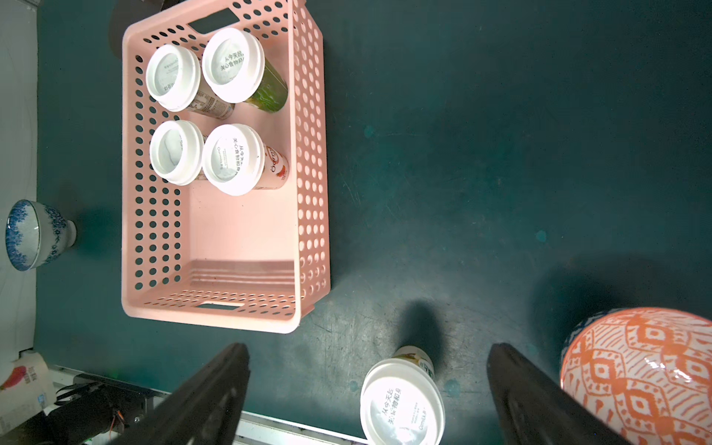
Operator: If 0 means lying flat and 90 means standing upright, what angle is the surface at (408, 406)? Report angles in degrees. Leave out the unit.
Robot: 5
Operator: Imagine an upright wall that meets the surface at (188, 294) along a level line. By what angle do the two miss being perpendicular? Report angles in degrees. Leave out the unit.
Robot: 83
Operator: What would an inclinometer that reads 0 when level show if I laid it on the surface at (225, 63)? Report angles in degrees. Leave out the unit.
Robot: 23
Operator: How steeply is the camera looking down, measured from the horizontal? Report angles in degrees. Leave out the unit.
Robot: 70
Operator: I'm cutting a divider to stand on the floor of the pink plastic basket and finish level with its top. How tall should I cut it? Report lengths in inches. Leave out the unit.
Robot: 3.4
